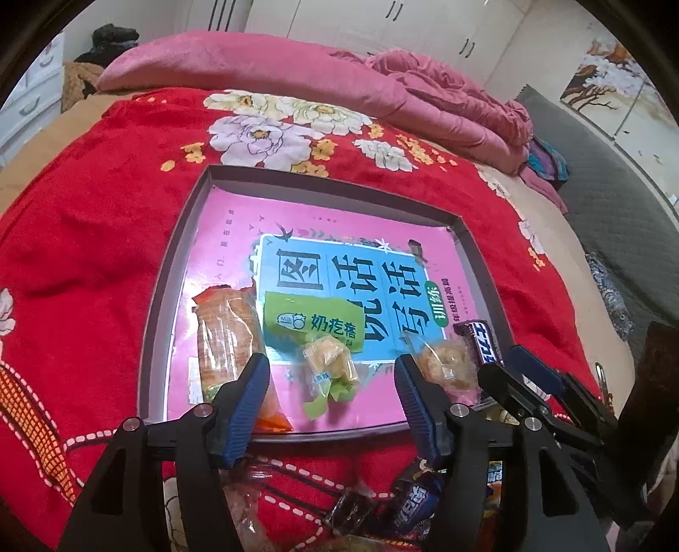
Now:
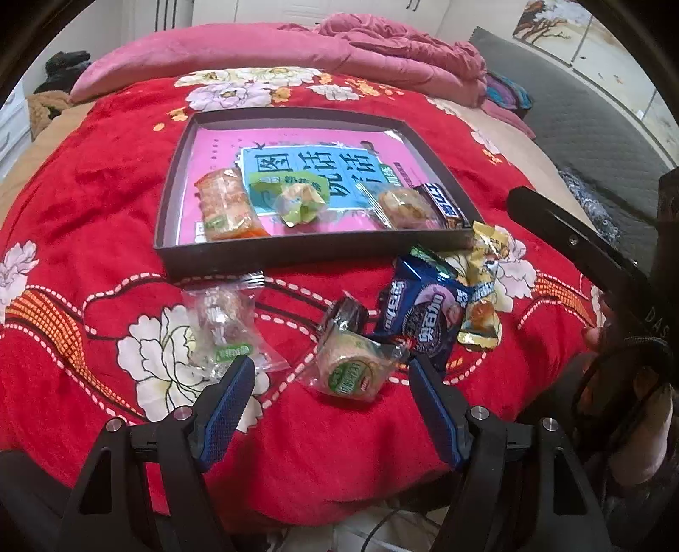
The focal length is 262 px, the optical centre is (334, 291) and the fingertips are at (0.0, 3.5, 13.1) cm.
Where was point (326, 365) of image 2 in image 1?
out of view
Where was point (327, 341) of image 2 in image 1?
[331, 540]
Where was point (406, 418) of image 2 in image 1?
out of view
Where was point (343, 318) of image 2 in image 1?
[352, 525]
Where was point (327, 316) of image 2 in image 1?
[336, 510]
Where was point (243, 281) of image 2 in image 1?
[249, 470]
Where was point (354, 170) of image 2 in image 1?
[397, 294]
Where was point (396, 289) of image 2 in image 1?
[416, 496]
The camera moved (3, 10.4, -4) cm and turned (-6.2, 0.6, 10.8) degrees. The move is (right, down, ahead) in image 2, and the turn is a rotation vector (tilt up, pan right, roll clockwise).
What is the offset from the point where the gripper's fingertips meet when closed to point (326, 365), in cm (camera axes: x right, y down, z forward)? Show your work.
Same point in image 1: out of view, so can't triangulate
Depth by eye ≈ 14.1 cm
Right of the camera = (x − centre x) × depth / focal length = (326 − 334) × 14.1 / 262 = -0.4 cm
Down from the camera = (y − centre y) × depth / focal length = (365 − 291) × 14.1 / 262 = 4.0 cm
From the fingertips = (right, down, depth) − fingertips = (-0.4, 4.0, 14.1) − (0.0, 3.5, 13.1) = (-0.4, 0.5, 1.0) cm
Between the fingers? maybe
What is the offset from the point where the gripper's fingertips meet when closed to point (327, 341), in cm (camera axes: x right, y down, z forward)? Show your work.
Same point in image 1: (331, 540)
Lens distortion: too large to triangulate
Depth by eye ≈ 15.0 cm
Right of the camera = (x − centre x) × depth / focal length = (327 − 334) × 15.0 / 262 = -0.4 cm
Down from the camera = (y − centre y) × depth / focal length = (341 − 291) × 15.0 / 262 = 2.9 cm
From the fingertips = (right, down, depth) − fingertips = (-0.4, 2.9, 15.0) − (0.0, 3.5, 13.1) = (-0.4, -0.6, 1.9) cm
Between the fingers? no
